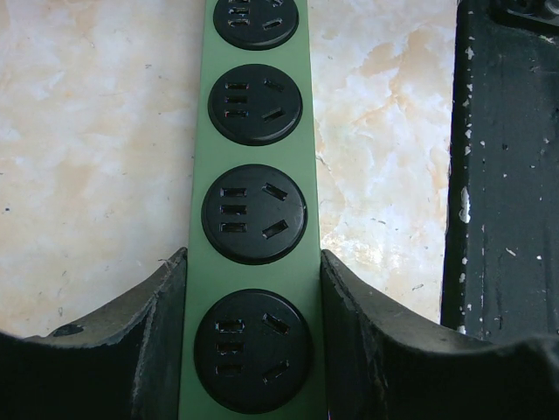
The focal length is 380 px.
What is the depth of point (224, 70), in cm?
15.4
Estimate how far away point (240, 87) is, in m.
0.150
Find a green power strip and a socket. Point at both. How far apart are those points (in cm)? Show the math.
Green power strip: pixel (219, 276), depth ≈ 12.5 cm
Socket: pixel (252, 339), depth ≈ 11.5 cm
Difference across the image ≈ 2.1 cm
Depth difference = 12.5 - 11.5 = 1.0 cm
Total distance = √(difference across the image² + depth difference²) = √(2.1² + 1.0²) = 2.3 cm
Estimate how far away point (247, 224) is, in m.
0.128
